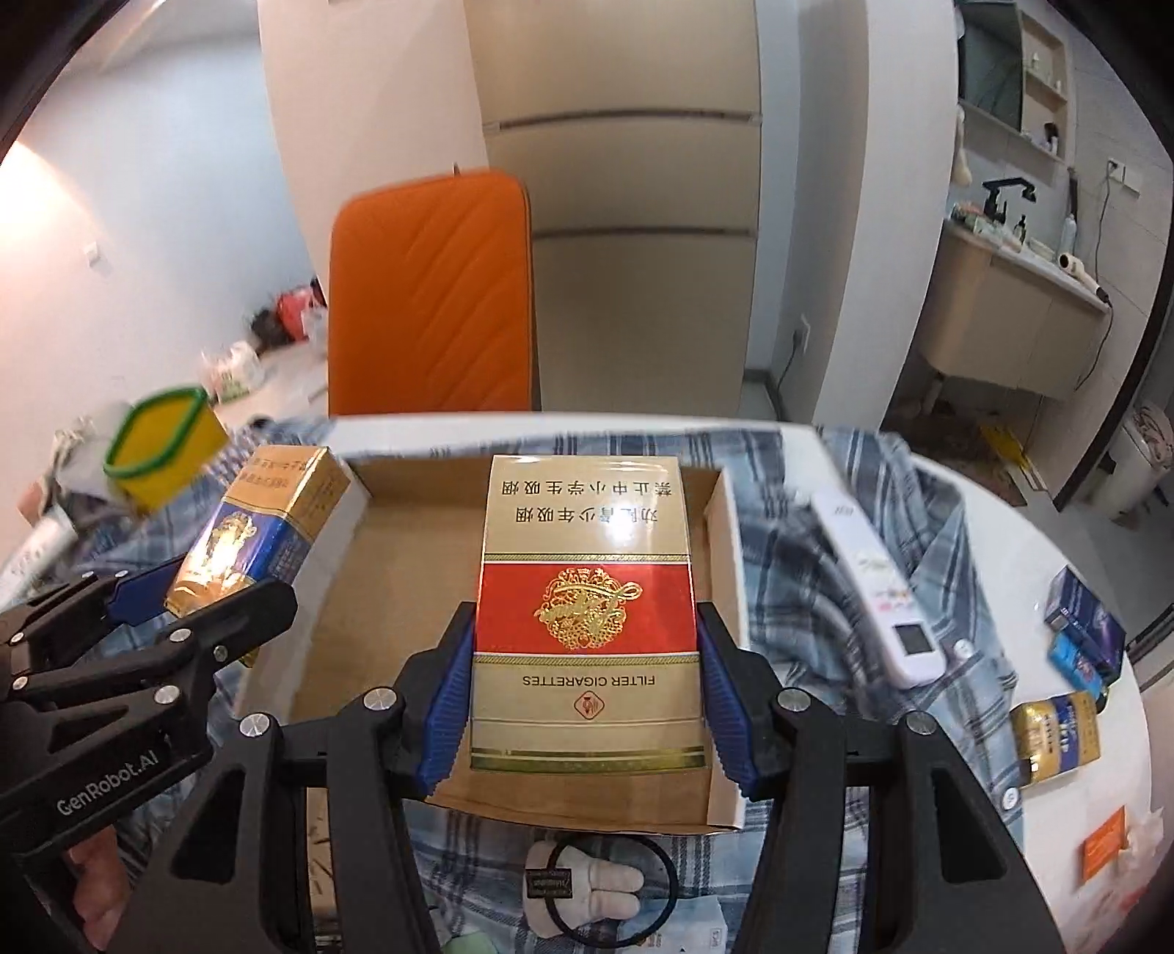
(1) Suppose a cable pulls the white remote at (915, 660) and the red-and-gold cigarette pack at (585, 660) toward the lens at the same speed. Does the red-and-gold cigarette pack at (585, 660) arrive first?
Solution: Yes
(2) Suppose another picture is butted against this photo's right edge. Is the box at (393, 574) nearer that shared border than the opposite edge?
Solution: No
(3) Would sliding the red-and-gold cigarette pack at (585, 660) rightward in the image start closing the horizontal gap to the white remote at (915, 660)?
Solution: Yes
